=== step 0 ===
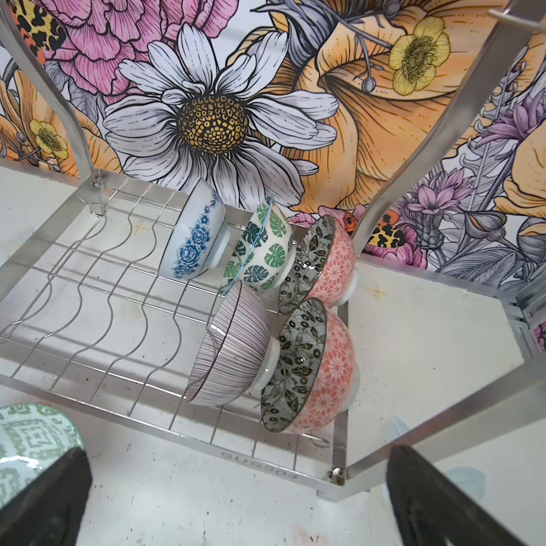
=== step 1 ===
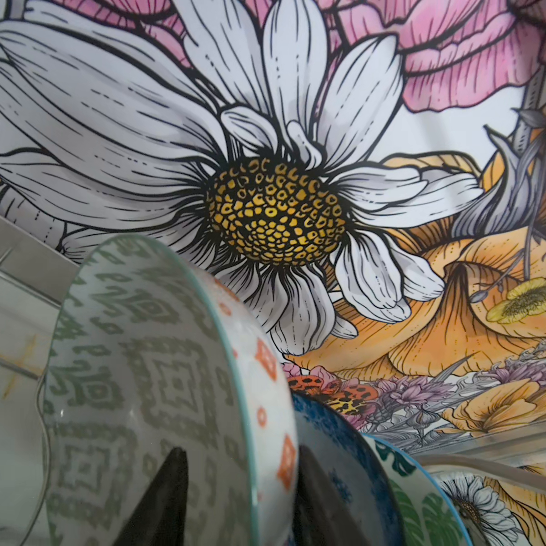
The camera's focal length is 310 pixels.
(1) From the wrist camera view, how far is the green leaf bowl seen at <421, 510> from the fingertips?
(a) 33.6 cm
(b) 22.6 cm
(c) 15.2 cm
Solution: c
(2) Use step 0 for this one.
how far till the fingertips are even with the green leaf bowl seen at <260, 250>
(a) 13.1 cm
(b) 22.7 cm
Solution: b
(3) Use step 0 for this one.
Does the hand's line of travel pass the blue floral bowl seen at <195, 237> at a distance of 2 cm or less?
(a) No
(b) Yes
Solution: a
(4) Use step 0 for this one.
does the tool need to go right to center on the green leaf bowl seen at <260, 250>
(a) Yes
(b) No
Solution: a
